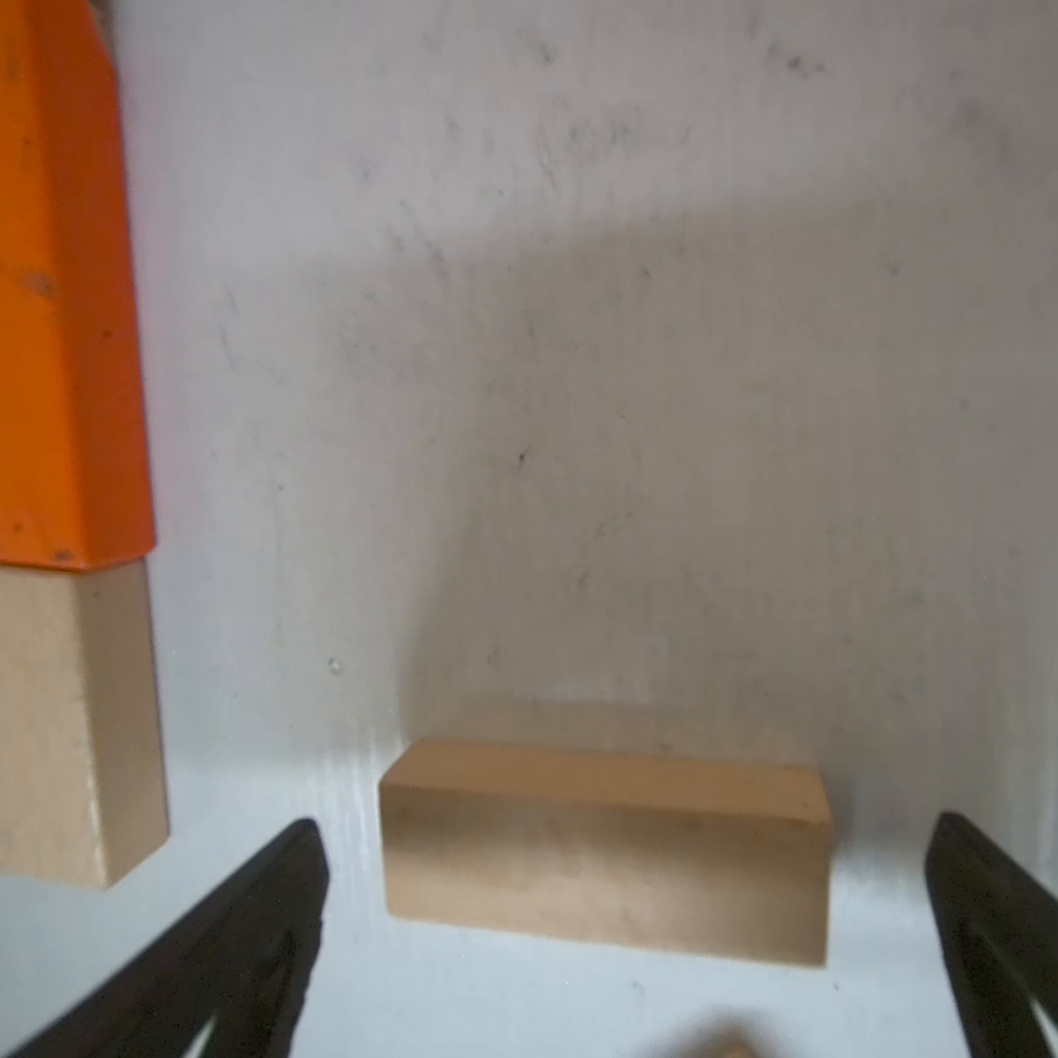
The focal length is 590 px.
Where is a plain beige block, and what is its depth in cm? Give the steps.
Position in the image: (48, 633)
Edges: (42, 570), (69, 883)
Apparent span = √((69 − 42)² + (883 − 570)²) = 314 px
Real span ≈ 5.9 cm
Depth = focal length × real span / apparent span = 590 × 5.9 / 314 = 11.1 cm
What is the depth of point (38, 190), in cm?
9.6
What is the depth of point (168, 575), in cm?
11.8
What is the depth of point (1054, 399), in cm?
9.2
